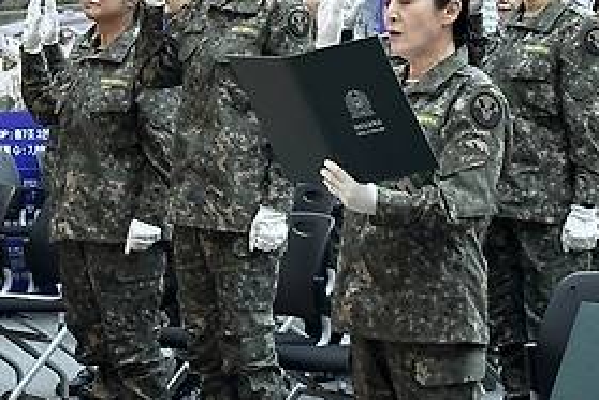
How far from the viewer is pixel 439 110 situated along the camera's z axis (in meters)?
4.21

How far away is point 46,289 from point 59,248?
124 cm

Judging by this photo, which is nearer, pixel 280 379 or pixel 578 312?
pixel 578 312

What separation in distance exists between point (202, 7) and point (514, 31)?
107 centimetres

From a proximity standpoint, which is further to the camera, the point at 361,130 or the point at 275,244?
the point at 275,244

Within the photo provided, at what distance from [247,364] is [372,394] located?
1245 mm

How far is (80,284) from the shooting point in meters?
6.05

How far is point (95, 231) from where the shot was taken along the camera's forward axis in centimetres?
589

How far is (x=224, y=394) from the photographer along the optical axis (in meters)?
5.60

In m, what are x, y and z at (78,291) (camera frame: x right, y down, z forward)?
(-0.67, 0.28, 6.05)

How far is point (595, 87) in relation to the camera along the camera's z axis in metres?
6.03

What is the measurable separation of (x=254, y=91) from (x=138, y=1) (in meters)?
1.87

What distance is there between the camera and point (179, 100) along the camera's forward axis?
5795 mm

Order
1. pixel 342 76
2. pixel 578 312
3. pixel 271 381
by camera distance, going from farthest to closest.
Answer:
pixel 271 381 → pixel 578 312 → pixel 342 76

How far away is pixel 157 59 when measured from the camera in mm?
5593

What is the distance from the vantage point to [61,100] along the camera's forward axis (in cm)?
602

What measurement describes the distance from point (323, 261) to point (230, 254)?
0.70 m

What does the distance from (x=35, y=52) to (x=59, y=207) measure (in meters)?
0.49

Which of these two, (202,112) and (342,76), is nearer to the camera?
(342,76)

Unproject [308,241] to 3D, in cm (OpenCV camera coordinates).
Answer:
(3, 13, 616)

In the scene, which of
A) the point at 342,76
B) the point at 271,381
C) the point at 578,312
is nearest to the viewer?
the point at 342,76

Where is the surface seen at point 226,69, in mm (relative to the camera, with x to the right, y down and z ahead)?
(-196, -349, 5409)

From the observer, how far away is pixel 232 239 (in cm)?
542
